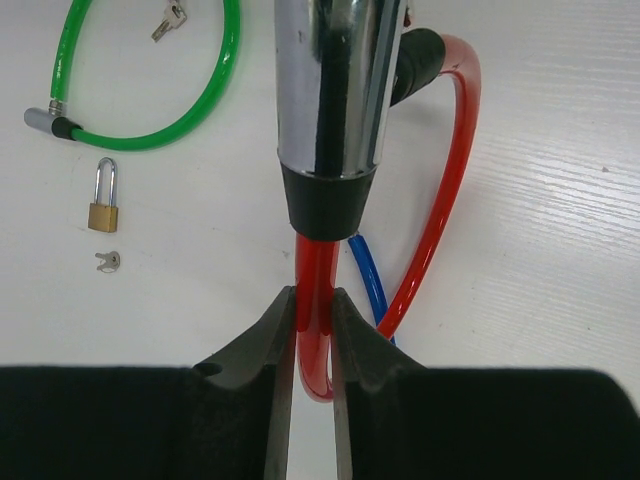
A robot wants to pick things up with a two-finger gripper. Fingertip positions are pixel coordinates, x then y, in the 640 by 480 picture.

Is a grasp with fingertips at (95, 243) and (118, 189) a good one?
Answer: Yes

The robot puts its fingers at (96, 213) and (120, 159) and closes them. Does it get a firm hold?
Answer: No

